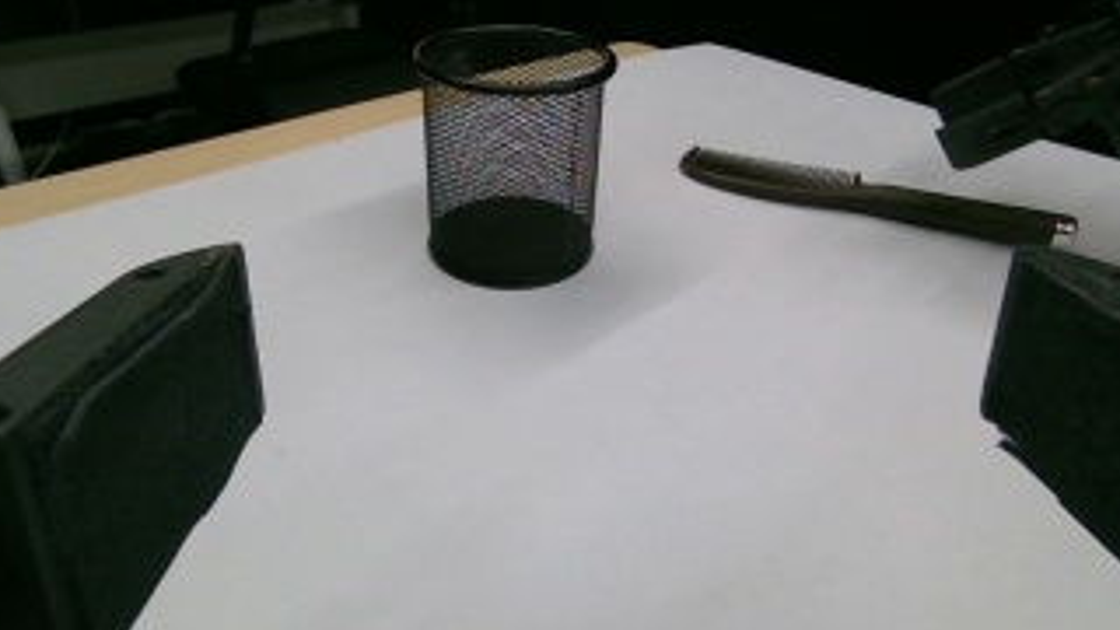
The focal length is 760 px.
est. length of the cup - 0.127m
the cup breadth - 0.074m
